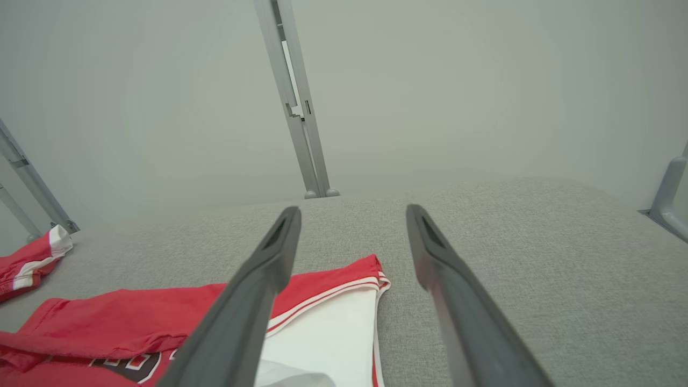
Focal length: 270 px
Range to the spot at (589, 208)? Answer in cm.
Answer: Estimated at 34.8 cm.
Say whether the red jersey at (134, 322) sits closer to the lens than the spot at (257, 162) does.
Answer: Yes.
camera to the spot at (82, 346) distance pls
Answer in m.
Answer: The depth is 0.256 m.
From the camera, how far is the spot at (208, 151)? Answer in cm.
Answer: 79.2 cm or so.
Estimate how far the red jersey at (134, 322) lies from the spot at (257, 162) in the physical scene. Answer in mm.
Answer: It comes to 571 mm.
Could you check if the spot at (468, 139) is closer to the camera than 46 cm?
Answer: No.
